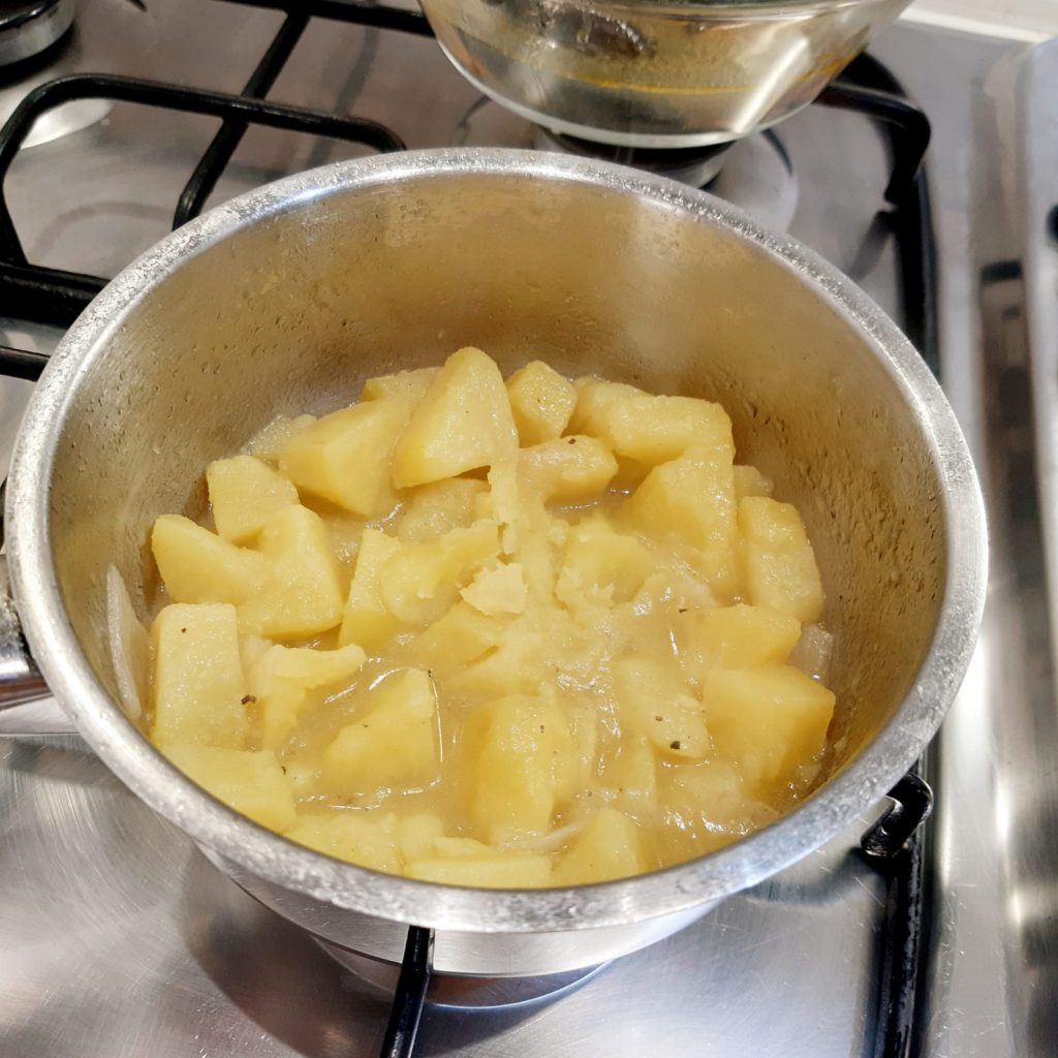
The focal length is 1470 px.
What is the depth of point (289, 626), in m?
0.323
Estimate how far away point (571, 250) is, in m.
0.347
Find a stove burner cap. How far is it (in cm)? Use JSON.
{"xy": [643, 157], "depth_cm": 39.5}
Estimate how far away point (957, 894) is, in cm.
32.8
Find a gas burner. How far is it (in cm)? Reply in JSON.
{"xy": [705, 168], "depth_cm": 40.0}
